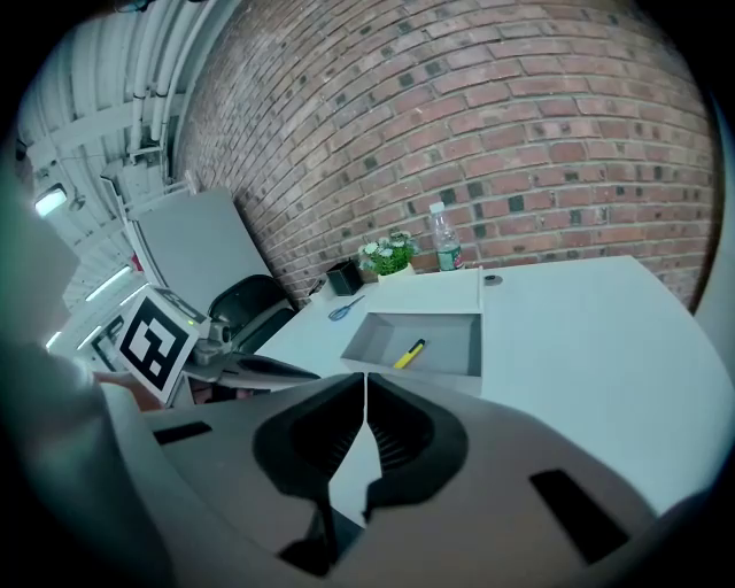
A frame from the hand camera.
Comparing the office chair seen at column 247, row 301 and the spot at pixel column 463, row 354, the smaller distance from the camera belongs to the spot at pixel column 463, row 354.
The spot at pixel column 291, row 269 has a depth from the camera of 0.947 m.
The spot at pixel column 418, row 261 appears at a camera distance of 0.581 m.
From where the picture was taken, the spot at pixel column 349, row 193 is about 0.552 m away.
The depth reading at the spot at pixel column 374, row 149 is 0.435 m.
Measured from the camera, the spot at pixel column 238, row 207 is 0.875 m away.
